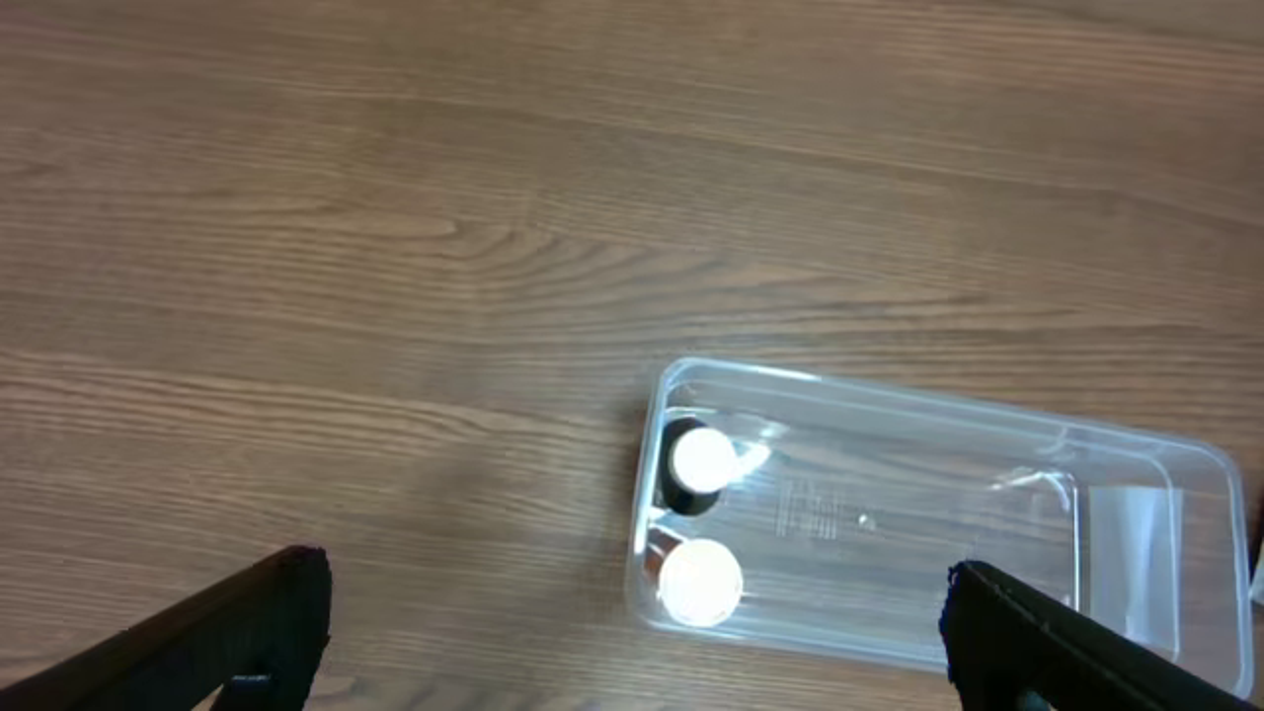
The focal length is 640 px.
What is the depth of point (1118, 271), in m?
0.476
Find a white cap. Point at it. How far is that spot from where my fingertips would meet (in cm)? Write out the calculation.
Where the fingertips would meet: pixel (626, 583), depth ≈ 9.5 cm
White cap: pixel (700, 573), depth ≈ 26.0 cm
Ahead = object depth - fingertip depth = 26.0 - 9.5 = 16.5 cm
Right of the fingertips ≈ 2.8 cm
Down from the fingertips ≈ 5.4 cm
Straight-line distance = √(ahead² + right² + down²) = √(16.5² + 2.8² + 5.4²) = 17.6 cm
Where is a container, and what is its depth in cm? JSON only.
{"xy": [893, 480], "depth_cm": 42.2}
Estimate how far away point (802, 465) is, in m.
0.418
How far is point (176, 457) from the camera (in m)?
0.379
